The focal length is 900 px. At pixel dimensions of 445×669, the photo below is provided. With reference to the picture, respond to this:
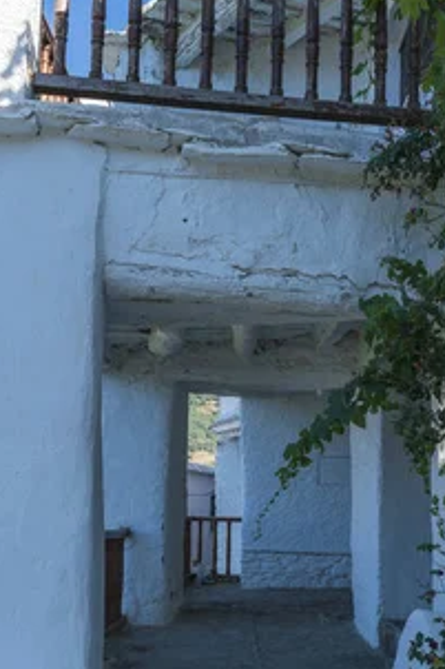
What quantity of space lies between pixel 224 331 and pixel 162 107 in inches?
118

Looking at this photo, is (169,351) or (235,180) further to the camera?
(169,351)

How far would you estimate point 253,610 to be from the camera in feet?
28.9

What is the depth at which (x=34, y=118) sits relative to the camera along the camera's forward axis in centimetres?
383

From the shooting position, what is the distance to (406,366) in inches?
139

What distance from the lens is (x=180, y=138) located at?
394cm

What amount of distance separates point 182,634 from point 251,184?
4692mm

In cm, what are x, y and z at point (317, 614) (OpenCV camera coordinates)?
(92, 270, 846)

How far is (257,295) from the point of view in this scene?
160 inches

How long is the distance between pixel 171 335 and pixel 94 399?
2.95 m

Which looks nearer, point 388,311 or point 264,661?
point 388,311

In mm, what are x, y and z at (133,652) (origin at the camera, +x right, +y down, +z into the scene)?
(-687, 2459, 6779)

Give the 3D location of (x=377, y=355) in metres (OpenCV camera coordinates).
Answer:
(0.64, 0.09, 3.75)

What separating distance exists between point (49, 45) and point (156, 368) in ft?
12.7

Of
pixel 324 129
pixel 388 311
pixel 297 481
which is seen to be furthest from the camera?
pixel 297 481

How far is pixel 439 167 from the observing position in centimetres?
373

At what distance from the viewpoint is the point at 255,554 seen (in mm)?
10428

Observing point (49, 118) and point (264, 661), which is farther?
point (264, 661)

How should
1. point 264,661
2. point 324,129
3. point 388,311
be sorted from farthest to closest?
point 264,661 → point 324,129 → point 388,311

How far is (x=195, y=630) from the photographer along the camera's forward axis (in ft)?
25.3

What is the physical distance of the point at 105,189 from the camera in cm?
396

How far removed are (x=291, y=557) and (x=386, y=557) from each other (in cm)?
389

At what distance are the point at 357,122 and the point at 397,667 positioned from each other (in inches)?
107
